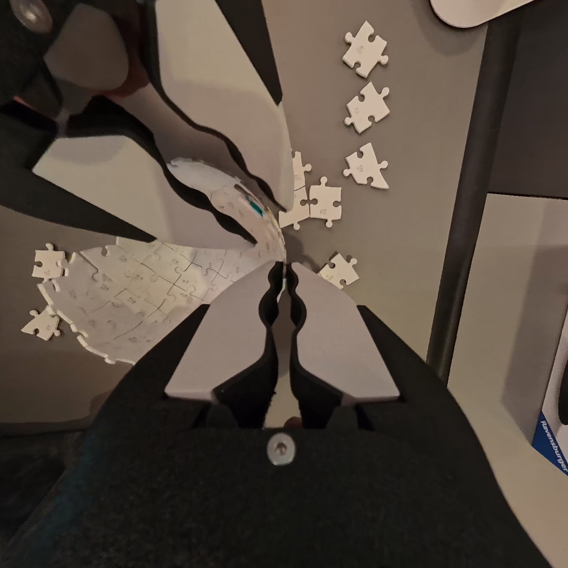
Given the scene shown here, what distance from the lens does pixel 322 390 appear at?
6.6 centimetres

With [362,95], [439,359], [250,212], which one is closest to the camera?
[250,212]

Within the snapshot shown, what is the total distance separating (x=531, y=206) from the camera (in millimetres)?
200

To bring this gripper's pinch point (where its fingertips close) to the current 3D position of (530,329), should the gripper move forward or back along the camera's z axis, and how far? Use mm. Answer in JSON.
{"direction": "forward", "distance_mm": 70}

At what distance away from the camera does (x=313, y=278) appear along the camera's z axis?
11.1cm

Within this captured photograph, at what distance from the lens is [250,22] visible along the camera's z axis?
0.069 metres

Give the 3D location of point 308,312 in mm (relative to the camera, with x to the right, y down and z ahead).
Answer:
(9, 11, 91)

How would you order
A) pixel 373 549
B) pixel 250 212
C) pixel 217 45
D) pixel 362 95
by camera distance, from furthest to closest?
pixel 362 95 > pixel 250 212 > pixel 217 45 > pixel 373 549

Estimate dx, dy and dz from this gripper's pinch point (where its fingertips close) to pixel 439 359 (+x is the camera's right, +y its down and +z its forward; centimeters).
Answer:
(14.5, 8.1, 7.8)

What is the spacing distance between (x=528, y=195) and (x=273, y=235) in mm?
226

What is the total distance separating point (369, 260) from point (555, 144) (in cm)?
17.1

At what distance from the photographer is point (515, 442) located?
0.744ft

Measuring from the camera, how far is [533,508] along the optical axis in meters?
0.234

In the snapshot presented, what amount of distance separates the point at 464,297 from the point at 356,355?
0.196 meters

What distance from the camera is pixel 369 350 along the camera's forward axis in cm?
7.6

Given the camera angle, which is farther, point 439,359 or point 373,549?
point 439,359

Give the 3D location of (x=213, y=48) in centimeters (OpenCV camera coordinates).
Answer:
(-2.1, -6.8, 6.9)

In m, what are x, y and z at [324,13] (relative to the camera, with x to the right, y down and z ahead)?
(0.032, -0.215, 0.189)

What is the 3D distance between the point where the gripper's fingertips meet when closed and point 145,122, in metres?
0.188

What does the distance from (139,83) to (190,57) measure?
4.9 centimetres

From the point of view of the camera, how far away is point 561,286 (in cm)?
20.7

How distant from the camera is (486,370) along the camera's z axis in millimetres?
220

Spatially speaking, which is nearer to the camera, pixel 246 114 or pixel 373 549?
pixel 373 549

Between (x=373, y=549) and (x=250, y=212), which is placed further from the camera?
(x=250, y=212)

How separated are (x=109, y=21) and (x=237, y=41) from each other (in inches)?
1.58

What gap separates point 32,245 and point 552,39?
1.547 feet

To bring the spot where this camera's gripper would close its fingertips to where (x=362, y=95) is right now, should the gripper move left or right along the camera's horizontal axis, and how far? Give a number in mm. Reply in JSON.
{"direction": "right", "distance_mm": 65}
